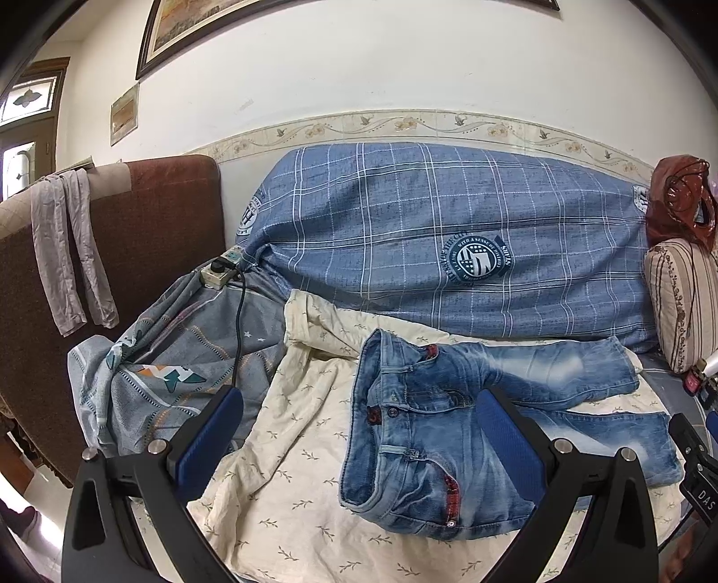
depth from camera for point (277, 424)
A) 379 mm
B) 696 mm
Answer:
A
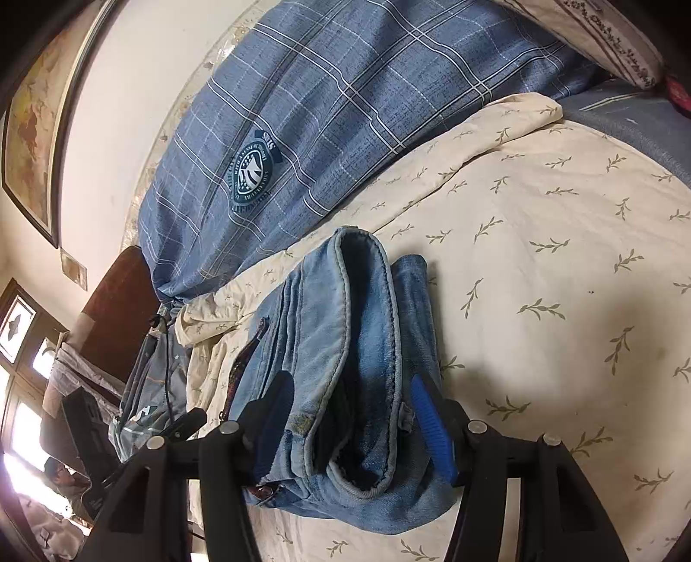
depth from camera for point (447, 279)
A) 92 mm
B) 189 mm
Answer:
B
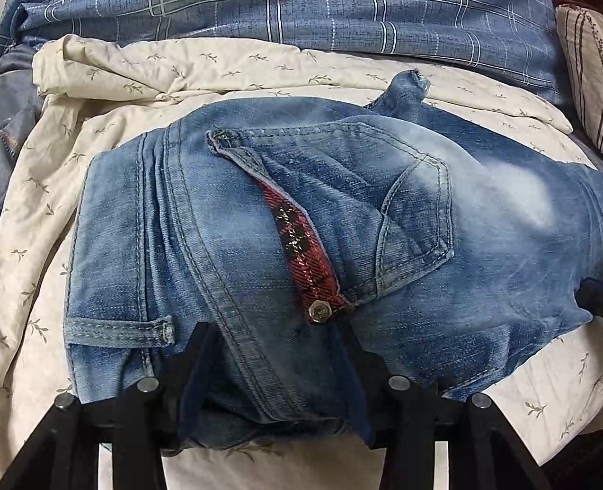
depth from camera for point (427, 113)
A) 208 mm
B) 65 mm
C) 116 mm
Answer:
A
